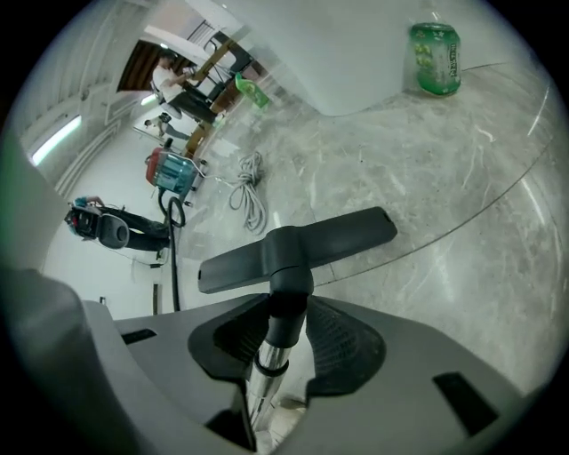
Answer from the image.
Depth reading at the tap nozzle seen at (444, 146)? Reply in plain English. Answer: This photo doesn't show any tap nozzle.
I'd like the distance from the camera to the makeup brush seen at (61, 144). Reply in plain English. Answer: I don't see the makeup brush anywhere in the frame.
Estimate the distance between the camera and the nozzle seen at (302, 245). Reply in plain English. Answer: The depth is 0.124 m.
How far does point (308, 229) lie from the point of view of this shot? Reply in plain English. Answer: 0.129 m, roughly.
